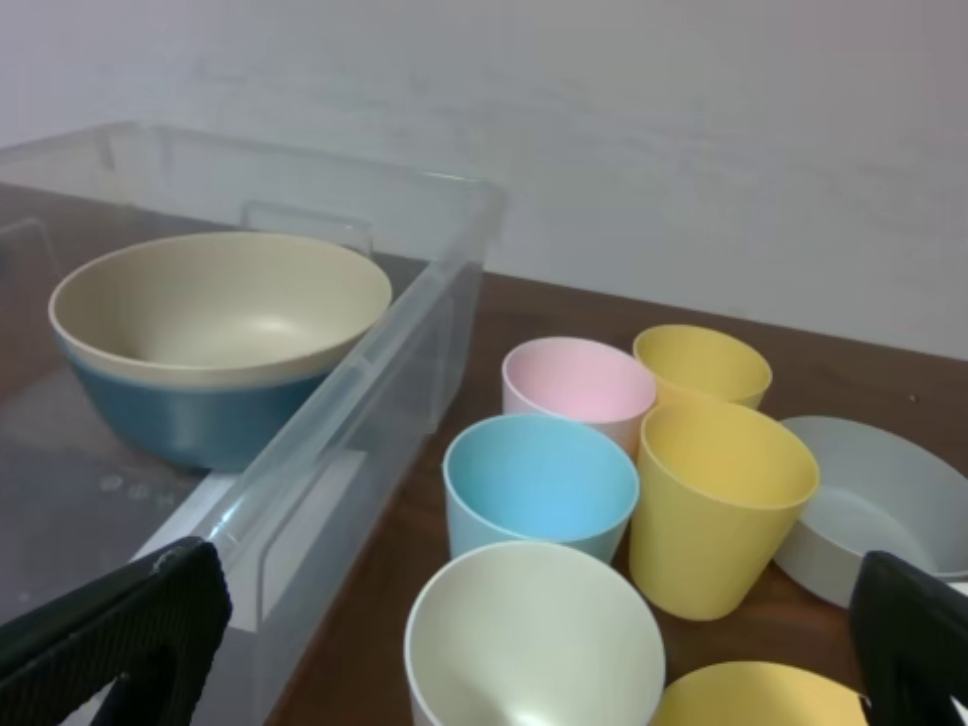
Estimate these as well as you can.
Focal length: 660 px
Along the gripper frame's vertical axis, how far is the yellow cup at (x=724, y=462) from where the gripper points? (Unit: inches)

4.3 inches down

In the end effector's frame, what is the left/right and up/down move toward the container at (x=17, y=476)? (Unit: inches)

10.2 inches left and 4.6 inches down

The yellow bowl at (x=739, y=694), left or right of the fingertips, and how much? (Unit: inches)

2.9 inches right

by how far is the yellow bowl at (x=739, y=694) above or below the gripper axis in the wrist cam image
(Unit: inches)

5.2 inches down

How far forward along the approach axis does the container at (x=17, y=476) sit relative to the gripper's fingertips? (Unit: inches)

7.8 inches

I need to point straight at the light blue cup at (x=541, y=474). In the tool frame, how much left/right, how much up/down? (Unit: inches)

0.2 inches right and 3.9 inches down

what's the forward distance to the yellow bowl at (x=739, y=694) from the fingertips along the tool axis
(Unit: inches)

3.5 inches

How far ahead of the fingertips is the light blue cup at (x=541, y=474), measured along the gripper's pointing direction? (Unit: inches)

6.9 inches

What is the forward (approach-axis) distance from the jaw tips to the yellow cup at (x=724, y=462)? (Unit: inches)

7.9 inches

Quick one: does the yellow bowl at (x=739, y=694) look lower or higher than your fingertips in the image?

lower

